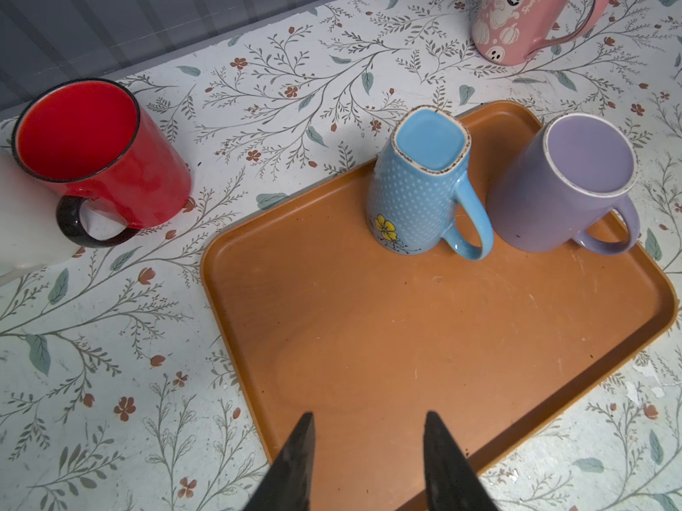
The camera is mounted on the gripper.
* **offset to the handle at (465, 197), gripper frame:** Right 0.07 m / up 0.03 m / forward 0.15 m.
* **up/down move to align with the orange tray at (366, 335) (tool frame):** Down 0.08 m.
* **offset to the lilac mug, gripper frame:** Right 0.15 m / up 0.04 m / forward 0.15 m.
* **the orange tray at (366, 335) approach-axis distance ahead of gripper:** 0.14 m.
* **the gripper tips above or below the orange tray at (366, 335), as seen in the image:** Below.
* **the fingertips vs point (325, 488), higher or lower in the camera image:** Higher.
